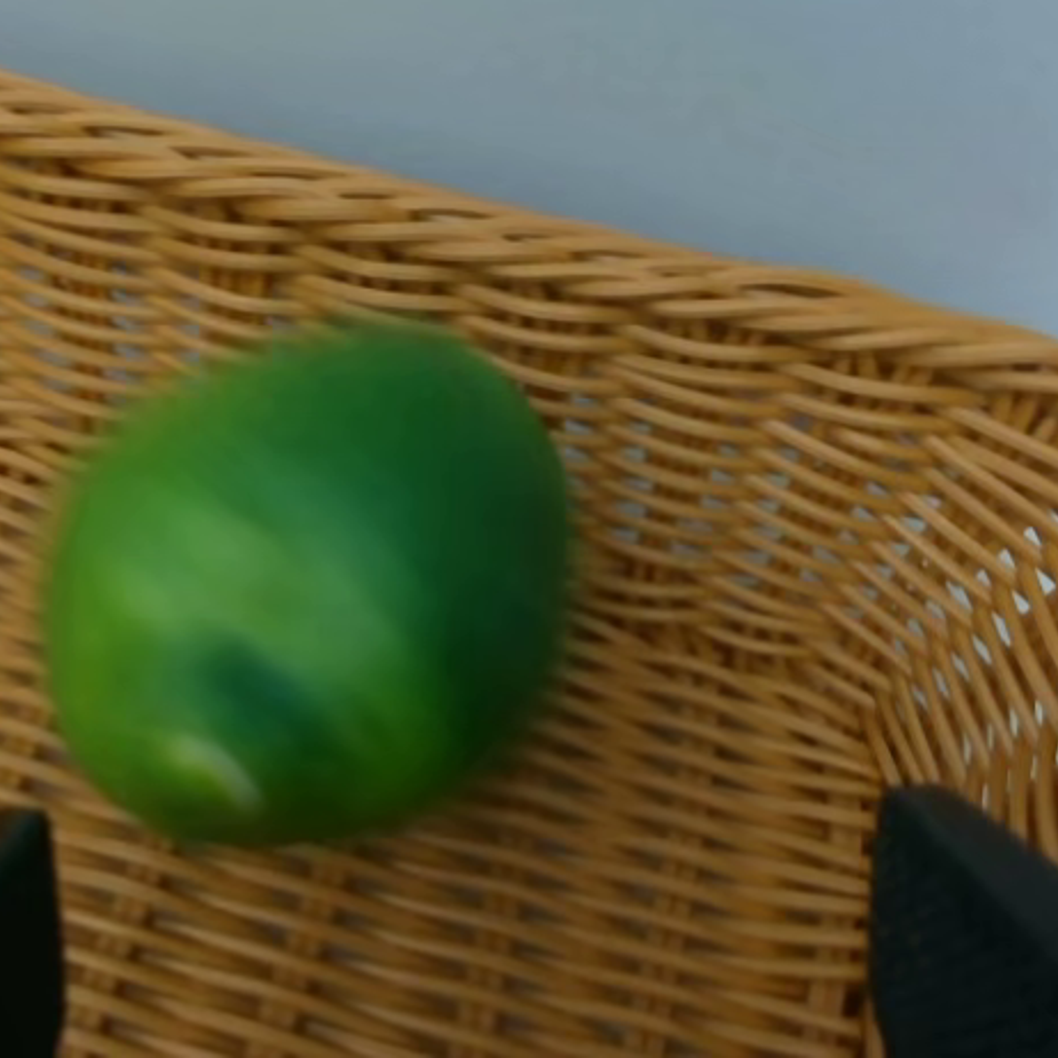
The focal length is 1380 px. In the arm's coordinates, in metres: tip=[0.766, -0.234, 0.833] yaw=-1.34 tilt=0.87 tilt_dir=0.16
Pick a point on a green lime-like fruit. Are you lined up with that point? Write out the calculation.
Green lime-like fruit: pixel (308, 589)
Spot straight below the gripper: (400, 1012)
Gap right in the picture ≈ -0.015 m
Gap up in the picture ≈ 0.040 m
Picture right, in the arm's axes = (cos(yaw), sin(yaw)) = (cos(-1.34), sin(-1.34)) = (0.229, -0.973)
Picture up, in the arm's axes = (-sin(yaw), cos(yaw)) = (0.973, 0.229)
Move = gap right × picture right + gap up × picture up = -0.015 × (0.229, -0.973) + 0.040 × (0.973, 0.229) = (0.035, 0.024) m
Target = tip + move = (0.766, -0.234) + (0.035, 0.024) = (0.801, -0.210) m
Distance to move = √(0.035² + 0.024²) = 0.042 m
Lined up (within 0.02 m)? 0.042 ≥ 0.02, so no
